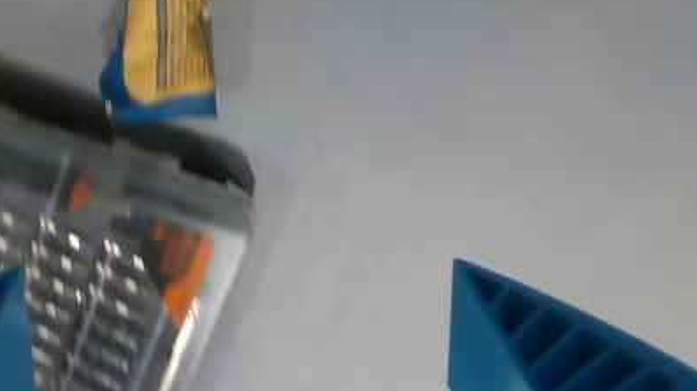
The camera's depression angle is 69°.
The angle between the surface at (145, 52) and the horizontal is 11°.
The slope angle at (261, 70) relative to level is 0°.
